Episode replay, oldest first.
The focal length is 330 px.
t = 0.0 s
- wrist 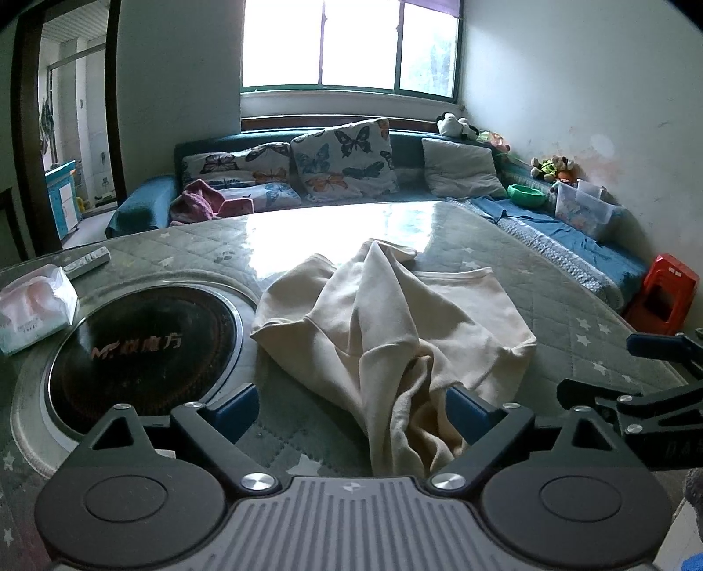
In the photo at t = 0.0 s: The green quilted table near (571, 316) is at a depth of 33.8 cm.
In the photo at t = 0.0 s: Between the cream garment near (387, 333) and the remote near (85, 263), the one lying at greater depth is the remote.
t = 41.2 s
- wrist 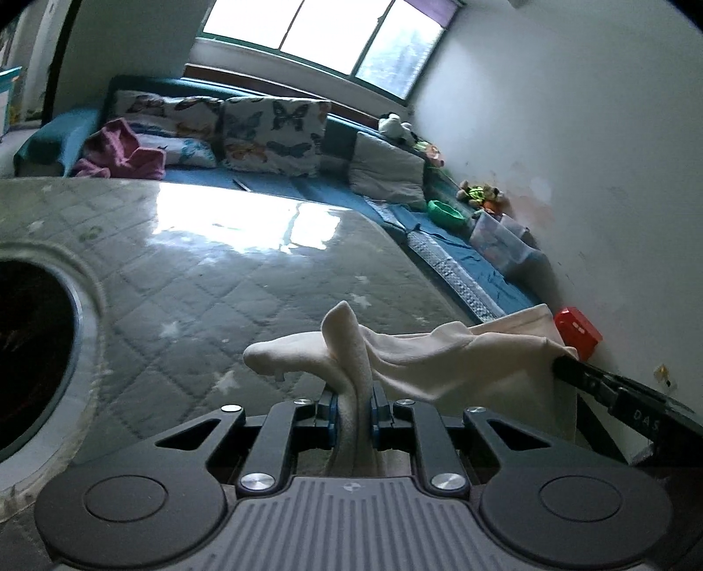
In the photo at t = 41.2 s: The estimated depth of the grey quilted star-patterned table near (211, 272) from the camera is 31.8 cm.
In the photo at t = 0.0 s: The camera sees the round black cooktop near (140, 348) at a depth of 25.6 cm.
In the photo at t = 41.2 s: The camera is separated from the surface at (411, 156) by 202.1 cm.
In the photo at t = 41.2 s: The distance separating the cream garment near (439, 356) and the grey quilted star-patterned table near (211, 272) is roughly 24.6 cm.
